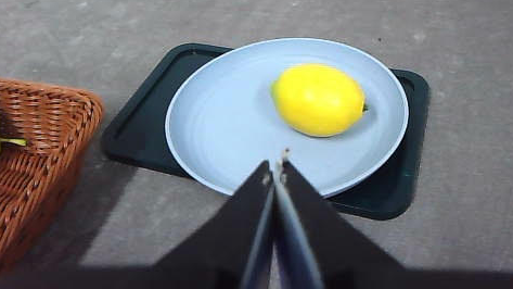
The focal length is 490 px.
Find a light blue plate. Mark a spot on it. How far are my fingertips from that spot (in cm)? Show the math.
Where the fingertips would meet: pixel (274, 173), depth ≈ 13.4 cm
Light blue plate: pixel (225, 124), depth ≈ 42.9 cm
Forward = object depth - fingertip depth = 42.9 - 13.4 = 29.5 cm
Right of the fingertips ≈ -4.4 cm
Down from the fingertips ≈ 1.4 cm
Total distance = sqrt(forward^2 + right^2 + down^2) = sqrt(29.5^2 + (-4.4)^2 + 1.4^2) = 29.9 cm
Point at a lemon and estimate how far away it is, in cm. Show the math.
Location: (318, 99)
Edge pixels: (273, 99), (363, 99)
Span in the image = 363 - 273 = 90 px
Physical span ≈ 7.2 cm
Distance from the camera = focal length * physical span / span in the image = 490 * 7.2 / 90 = 39.2 cm
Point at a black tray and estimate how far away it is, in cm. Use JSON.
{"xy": [135, 135], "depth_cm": 43.8}
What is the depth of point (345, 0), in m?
0.592
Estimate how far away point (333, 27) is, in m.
0.549
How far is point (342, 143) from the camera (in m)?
0.397
